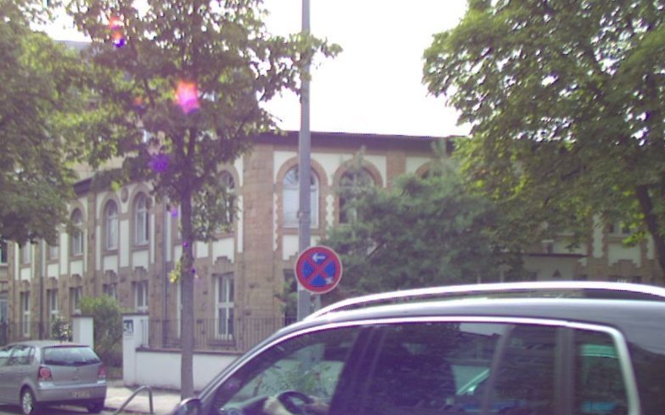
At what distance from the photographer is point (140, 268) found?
33.1m

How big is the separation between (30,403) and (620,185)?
14.3 metres

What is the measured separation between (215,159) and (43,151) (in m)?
13.1

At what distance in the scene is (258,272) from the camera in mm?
27706

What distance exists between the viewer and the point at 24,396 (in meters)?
15.4

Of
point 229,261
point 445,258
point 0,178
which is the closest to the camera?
point 445,258

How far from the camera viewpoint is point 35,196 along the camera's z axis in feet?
74.8

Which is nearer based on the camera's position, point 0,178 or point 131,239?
point 0,178

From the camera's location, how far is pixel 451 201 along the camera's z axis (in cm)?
2218

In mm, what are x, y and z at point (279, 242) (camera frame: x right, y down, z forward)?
(-1771, 1132, 28091)

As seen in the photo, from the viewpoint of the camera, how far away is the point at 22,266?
136ft

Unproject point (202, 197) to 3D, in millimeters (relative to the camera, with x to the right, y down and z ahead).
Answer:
(-2178, -170, 14079)

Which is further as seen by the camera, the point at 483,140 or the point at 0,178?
the point at 483,140

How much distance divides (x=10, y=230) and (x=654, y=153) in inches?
649

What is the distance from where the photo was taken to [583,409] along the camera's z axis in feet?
9.02

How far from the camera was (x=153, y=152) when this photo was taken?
13970 millimetres

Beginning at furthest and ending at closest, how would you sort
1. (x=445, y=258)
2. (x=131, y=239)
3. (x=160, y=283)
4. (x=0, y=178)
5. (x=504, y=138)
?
(x=131, y=239) > (x=160, y=283) > (x=504, y=138) > (x=0, y=178) > (x=445, y=258)

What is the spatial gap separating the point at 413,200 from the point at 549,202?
132 inches

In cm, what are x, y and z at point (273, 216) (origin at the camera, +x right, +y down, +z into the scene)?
(-198, 29, 2814)

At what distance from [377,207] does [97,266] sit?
16901 millimetres

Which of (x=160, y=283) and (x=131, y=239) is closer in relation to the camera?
(x=160, y=283)

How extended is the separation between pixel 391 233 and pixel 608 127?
553 centimetres

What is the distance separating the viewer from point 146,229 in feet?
110
